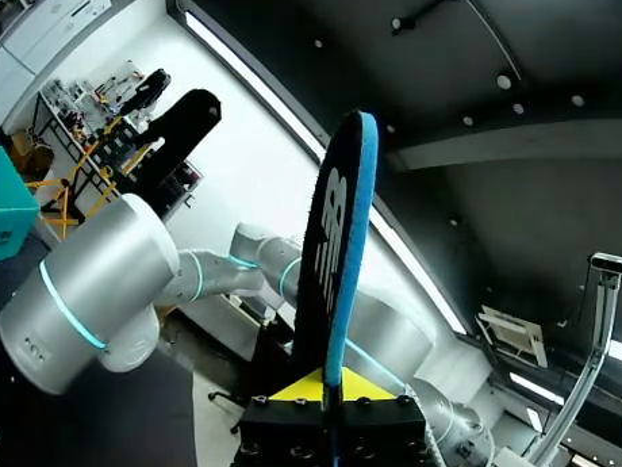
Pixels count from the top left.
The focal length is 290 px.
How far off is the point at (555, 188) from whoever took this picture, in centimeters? That's 181.0 centimeters.
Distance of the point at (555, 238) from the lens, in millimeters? Depth: 2101 millimeters.
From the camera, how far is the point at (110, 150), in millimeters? I'd estimate 2173 millimeters.
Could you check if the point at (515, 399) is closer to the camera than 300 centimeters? no
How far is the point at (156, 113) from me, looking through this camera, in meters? Close to 2.696 meters.
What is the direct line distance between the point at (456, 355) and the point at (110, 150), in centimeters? I get 553.2 centimeters.
